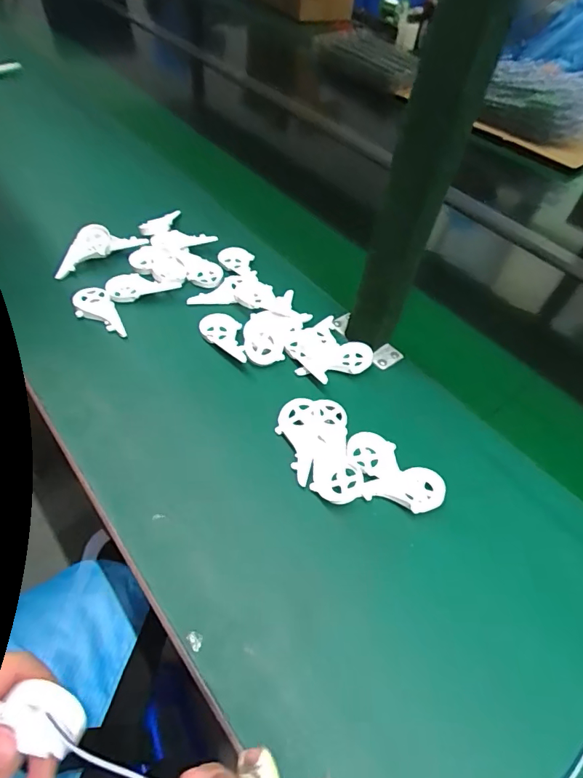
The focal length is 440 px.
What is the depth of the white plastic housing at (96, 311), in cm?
54.7
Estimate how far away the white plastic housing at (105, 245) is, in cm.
60.6
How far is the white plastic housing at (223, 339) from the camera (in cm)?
54.5
